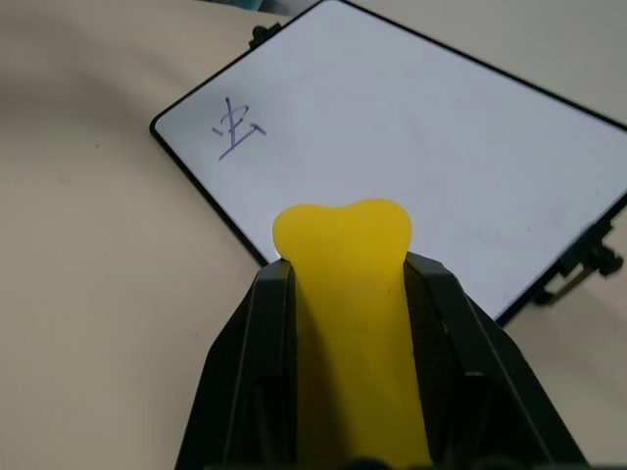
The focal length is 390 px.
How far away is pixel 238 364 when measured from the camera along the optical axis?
6.4 centimetres

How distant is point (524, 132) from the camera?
24.0 centimetres

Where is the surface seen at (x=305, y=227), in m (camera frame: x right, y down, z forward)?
(-0.001, -0.002, 0.098)

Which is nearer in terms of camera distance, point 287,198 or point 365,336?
point 365,336

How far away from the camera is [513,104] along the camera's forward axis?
0.252 m

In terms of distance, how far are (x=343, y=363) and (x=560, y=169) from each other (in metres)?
0.207

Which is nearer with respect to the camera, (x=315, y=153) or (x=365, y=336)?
(x=365, y=336)

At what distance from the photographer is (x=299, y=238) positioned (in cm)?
9.7

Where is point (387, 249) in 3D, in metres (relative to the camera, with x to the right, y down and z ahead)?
(0.020, 0.004, 0.096)

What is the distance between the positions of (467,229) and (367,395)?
15.8 centimetres

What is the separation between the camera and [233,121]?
29.3 cm

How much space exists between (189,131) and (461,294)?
0.270m

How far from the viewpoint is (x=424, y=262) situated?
0.092 metres

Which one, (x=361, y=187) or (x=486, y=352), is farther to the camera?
(x=361, y=187)

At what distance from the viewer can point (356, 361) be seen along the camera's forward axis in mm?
88

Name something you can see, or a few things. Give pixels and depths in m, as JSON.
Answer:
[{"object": "eraser", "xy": [344, 254], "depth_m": 0.095}]

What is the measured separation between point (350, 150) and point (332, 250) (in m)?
0.175

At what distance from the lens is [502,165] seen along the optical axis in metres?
0.233
